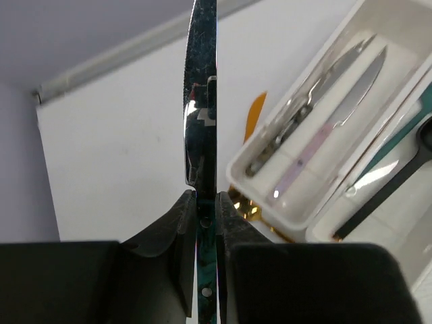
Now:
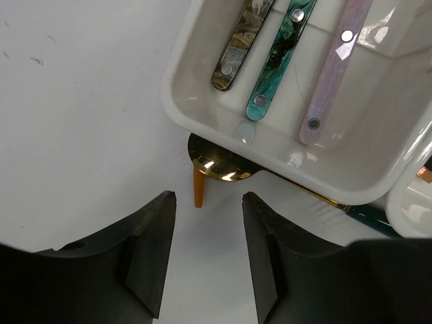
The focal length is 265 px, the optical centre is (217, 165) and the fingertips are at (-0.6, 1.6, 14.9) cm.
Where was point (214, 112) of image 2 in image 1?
[244, 183]
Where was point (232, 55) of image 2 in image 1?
[257, 162]
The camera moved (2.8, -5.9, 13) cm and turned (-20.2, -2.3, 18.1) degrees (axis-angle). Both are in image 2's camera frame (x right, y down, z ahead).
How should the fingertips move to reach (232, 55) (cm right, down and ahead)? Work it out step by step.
Match in image 1: (257, 162)
Lens distortion: small, but the parallax is too slight for a reliable depth
Depth by eye ≈ 14.5 cm
Right of the camera = (x - centre x) · depth / focal length = (232 - 217) · 14.5 / 265 = 0.8 cm
Down from the camera = (y - centre y) · depth / focal length = (55 - 165) · 14.5 / 265 = -6.0 cm
Offset = (right, down, depth) - fingertips = (0.8, -6.0, 14.5) - (-0.6, 1.6, 14.9) = (1.4, -7.6, -0.4) cm
Between the fingers? no
